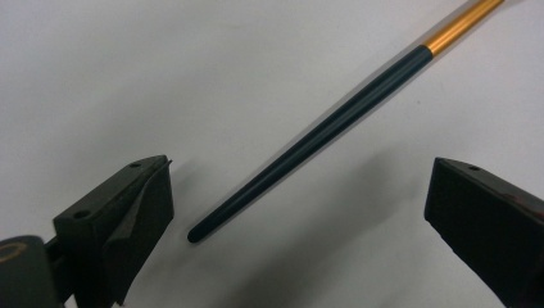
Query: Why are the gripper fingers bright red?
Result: They aren't red; they're black.
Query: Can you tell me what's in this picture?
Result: A slender stick-like object, dark along most of its visible length and gold-coloured toward one end, lies on a pale surface between two black gripper fingers.
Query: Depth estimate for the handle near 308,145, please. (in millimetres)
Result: Roughly 102 mm
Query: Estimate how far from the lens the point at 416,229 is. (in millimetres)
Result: Roughly 110 mm
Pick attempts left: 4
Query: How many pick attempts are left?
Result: There are 4 pick attempts left.
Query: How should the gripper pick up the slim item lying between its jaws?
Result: Line the jaws up across its narrow width and close them gently around the middle.
